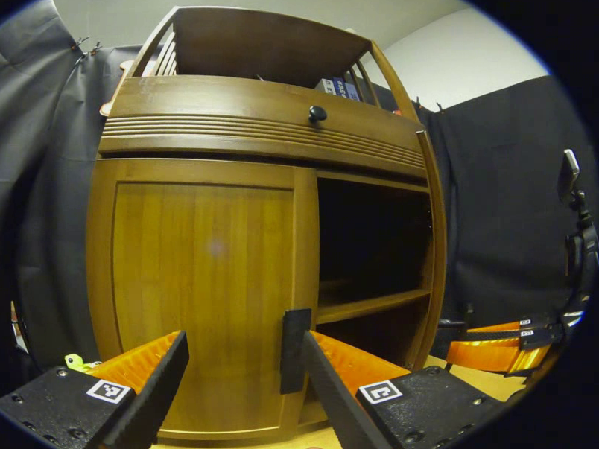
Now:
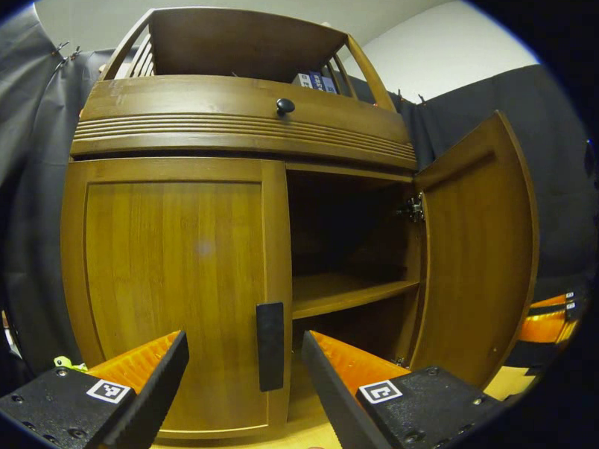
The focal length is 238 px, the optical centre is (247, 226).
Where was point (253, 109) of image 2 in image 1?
[285, 115]
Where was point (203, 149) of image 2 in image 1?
[235, 153]
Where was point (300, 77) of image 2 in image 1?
[324, 82]
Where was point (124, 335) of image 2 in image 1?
[147, 337]
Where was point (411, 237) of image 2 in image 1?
[429, 247]
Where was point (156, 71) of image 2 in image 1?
[178, 70]
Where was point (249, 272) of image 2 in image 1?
[277, 277]
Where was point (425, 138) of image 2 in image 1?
[443, 148]
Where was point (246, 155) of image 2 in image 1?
[278, 161]
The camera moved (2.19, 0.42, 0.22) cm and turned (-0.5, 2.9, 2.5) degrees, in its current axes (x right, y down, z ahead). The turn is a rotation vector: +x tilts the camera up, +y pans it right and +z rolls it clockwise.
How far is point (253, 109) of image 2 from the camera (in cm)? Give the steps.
Same point in image 1: (285, 115)
Lens distortion: too large to triangulate
Depth: about 28.6 cm
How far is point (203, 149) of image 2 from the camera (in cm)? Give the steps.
Same point in image 1: (235, 153)
Lens distortion: too large to triangulate
Depth: about 26.1 cm
